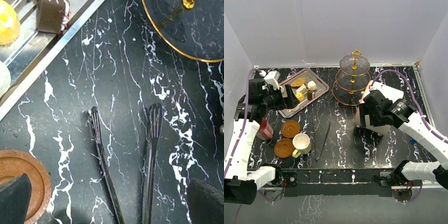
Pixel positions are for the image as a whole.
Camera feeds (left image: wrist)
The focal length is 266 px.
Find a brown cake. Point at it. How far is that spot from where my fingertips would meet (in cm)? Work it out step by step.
Where the fingertips would meet: at (106, 180), depth: about 14.9 cm
Brown cake: at (51, 14), depth: about 34.8 cm
Forward = object depth - fingertip depth = 34.8 - 14.9 = 19.9 cm
Right of the fingertips: about -7.6 cm
Down from the fingertips: about -19.5 cm
Total distance = sqrt(forward^2 + right^2 + down^2) = sqrt(19.9^2 + (-7.6)^2 + (-19.5)^2) = 28.9 cm
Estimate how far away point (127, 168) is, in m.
0.42
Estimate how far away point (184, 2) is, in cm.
47.1
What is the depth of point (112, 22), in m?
0.42
